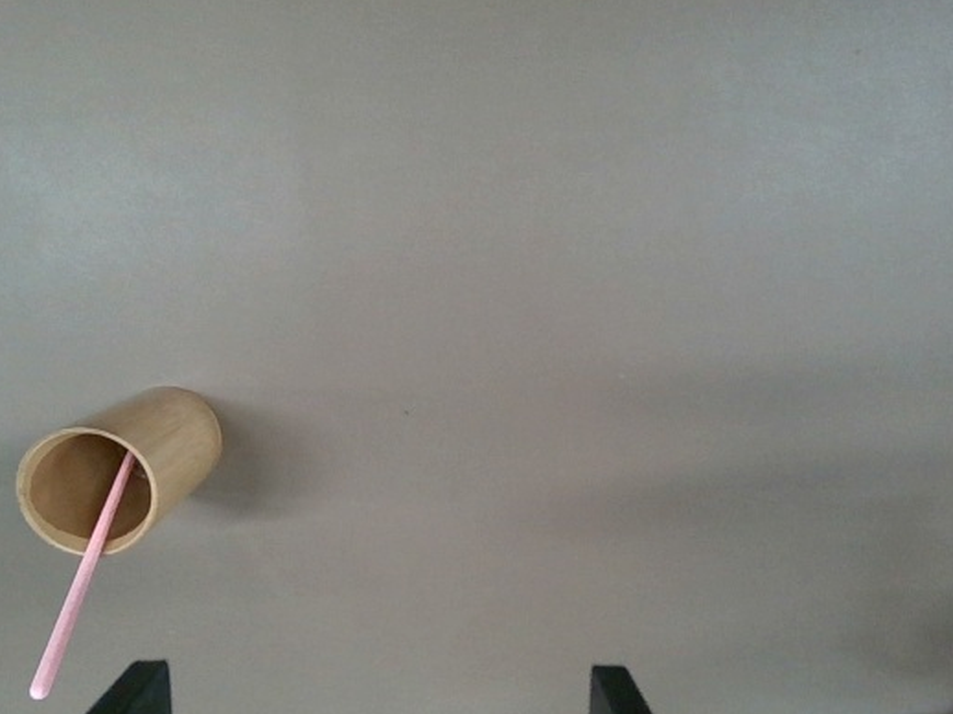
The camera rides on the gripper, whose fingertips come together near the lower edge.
the tan cup located at (166,427) side-to-side offset relative to the gripper: left by 16 cm
TCP to the tan cup located at (166,427) along tool axis: 30 cm
the tan cup located at (166,427) vertical displacement from TCP boresight, wrist camera: up by 2 cm
